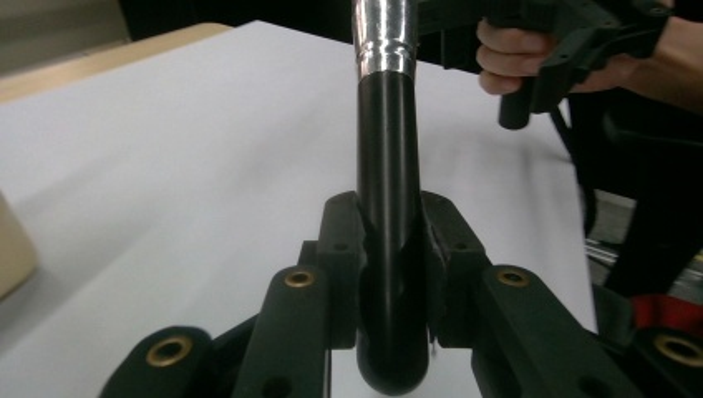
Q1. Depth of the surface at (606,120) from the viewer, in centimeters? Return JSON.
A1. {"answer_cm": 38.0}

Q2. How far does the camera sit from the surface at (249,237), in centimeters? Return JSON.
A2. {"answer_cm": 23.5}

Q3. What's the z-distance of the surface at (519,178) from the camera, in centimeters? Return JSON.
A3. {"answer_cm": 32.9}

Q4. Let me know the depth of the surface at (2,242). [centimeters] Return JSON.
A4. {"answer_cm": 17.0}

